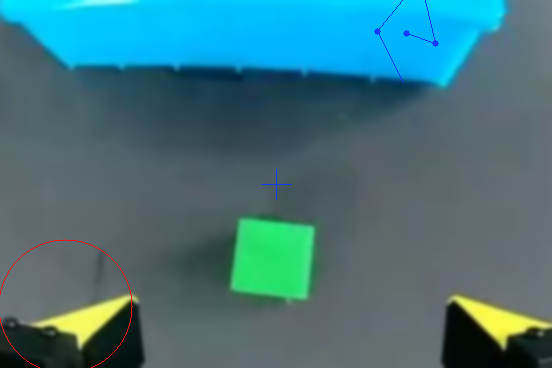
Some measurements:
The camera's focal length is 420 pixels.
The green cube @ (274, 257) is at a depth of 162 millimeters.
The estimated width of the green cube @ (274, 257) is 30 millimeters.
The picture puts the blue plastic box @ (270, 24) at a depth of 169 millimeters.
